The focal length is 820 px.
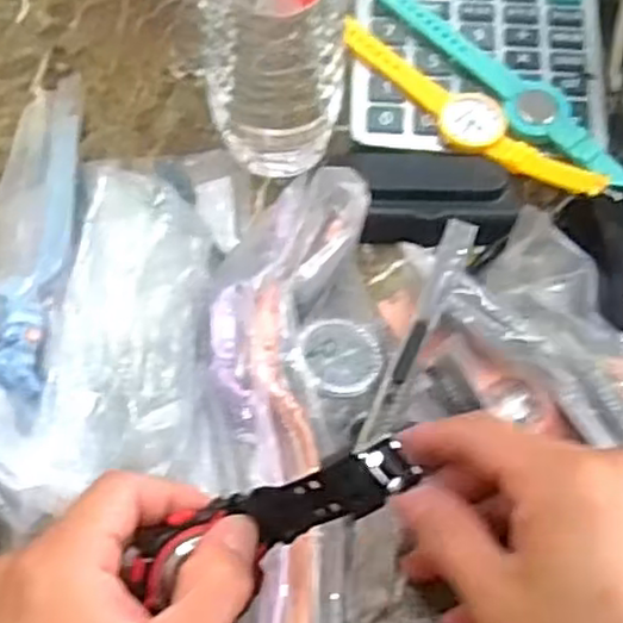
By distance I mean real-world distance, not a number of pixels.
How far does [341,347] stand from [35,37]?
304mm

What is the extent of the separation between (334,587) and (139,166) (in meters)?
0.256

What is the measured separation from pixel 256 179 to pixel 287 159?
0.021 metres

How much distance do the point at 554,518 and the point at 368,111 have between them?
280 mm

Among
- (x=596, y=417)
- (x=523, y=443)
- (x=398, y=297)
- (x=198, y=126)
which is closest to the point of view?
(x=523, y=443)

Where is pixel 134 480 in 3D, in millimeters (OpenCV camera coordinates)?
(-65, 62, 295)

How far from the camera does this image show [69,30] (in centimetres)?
53.3

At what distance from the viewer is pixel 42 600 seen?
0.253 metres

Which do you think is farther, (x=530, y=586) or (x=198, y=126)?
(x=198, y=126)

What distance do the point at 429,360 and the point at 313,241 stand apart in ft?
0.259

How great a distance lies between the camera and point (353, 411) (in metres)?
0.358

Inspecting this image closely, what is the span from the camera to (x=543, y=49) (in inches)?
19.24

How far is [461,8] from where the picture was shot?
0.499 m

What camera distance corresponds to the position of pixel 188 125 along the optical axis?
489mm

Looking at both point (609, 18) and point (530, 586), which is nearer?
point (530, 586)

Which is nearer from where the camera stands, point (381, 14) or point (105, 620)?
point (105, 620)

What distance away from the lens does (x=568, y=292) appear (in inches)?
14.44

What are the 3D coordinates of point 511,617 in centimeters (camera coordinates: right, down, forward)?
(6.6, 10.2, 26.2)

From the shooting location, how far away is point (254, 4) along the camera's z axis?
37.1 centimetres

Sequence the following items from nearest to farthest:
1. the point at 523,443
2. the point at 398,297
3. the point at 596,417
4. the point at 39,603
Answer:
the point at 39,603 < the point at 523,443 < the point at 596,417 < the point at 398,297

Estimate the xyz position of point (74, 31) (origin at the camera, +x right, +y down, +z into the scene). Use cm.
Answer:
(-14.7, -17.2, 53.3)

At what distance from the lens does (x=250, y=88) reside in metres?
0.447

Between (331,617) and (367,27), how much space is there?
340 mm
